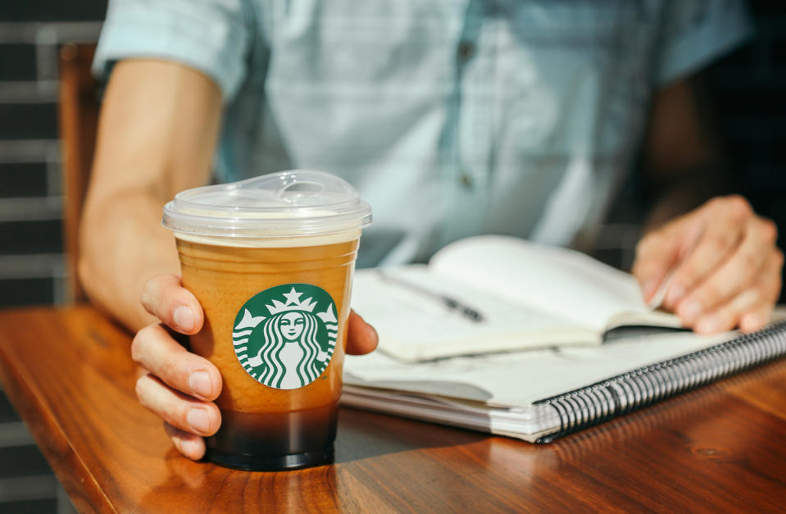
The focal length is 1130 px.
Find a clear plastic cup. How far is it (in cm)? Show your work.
Position in the image: (273, 308)
Edge pixels: (268, 175), (278, 468)
Size in pixels = sqrt((278 - 268)**2 + (468 - 175)**2) = 293 px
Real size ~ 13.7 cm
Distance from the camera = focal length * real size / size in pixels = 1130 * 13.7 / 293 = 52.8 cm
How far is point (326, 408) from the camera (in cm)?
54.8
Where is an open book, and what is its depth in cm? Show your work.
Position in the image: (500, 300)
Edge pixels: (352, 302), (677, 317)
Size in pixels = sqrt((677 - 352)**2 + (317 - 302)**2) = 325 px
Real size ~ 22.6 cm
Distance from the camera = focal length * real size / size in pixels = 1130 * 22.6 / 325 = 78.6 cm
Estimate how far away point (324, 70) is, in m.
1.069
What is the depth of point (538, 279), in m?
0.818
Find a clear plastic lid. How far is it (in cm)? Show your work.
Position in the image: (270, 207)
Edge pixels: (165, 212), (368, 204)
Size in pixels = sqrt((368 - 165)**2 + (212 - 204)**2) = 203 px
Real size ~ 9.5 cm
Distance from the camera = focal length * real size / size in pixels = 1130 * 9.5 / 203 = 52.9 cm
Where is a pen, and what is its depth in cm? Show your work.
Position in the image: (437, 297)
Edge pixels: (377, 271), (483, 318)
Size in pixels = sqrt((483 - 377)**2 + (318 - 271)**2) = 116 px
Real size ~ 7.8 cm
Distance from the camera = focal length * real size / size in pixels = 1130 * 7.8 / 116 = 76.0 cm
